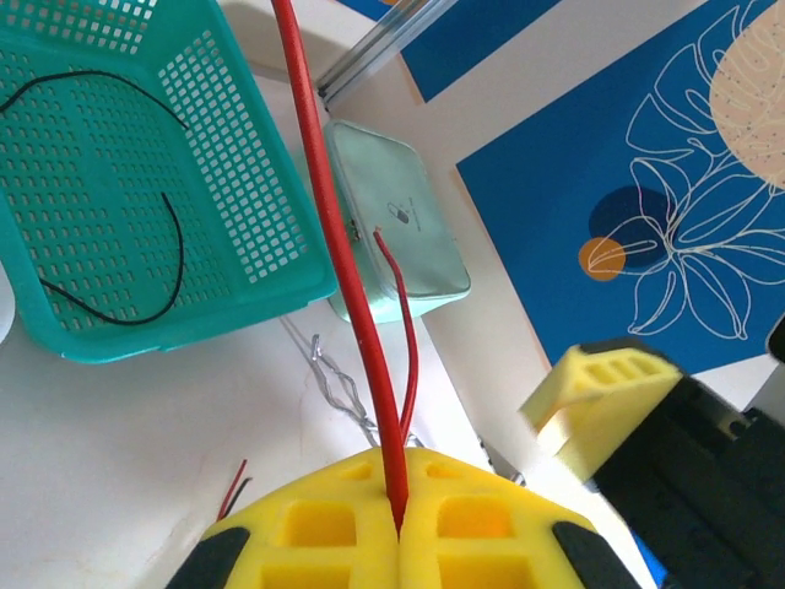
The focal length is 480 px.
In the frame, the circle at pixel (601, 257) relative to the teal basket at pixel (91, 152) is on the right.
For the teal basket at pixel (91, 152) versus the circle in the camera frame, the vertical direction is up.
the teal basket at pixel (91, 152) is the destination; in depth from the camera, the circle goes closer
